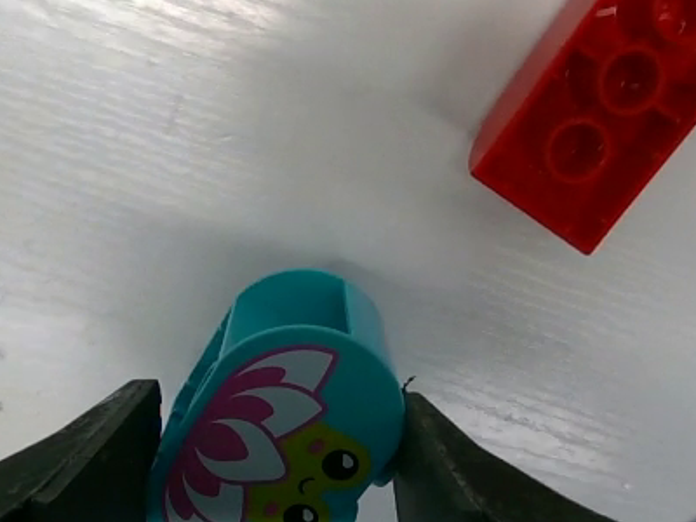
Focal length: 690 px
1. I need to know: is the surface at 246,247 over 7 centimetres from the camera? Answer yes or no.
Yes
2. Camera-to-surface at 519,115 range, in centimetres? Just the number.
13.9
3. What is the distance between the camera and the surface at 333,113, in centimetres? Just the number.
15.9
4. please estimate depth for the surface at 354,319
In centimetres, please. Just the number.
13.5
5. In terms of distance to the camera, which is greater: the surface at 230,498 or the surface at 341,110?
surface at 341,110
